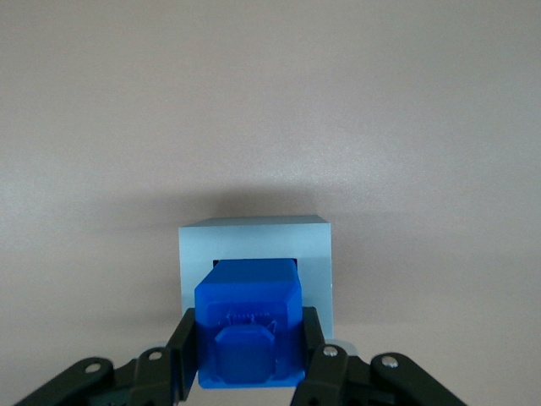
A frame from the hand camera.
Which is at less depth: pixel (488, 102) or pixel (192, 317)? The nearer one is pixel (192, 317).
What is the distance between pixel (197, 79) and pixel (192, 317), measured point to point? That's roughly 209 millimeters.
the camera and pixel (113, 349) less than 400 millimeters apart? Yes.
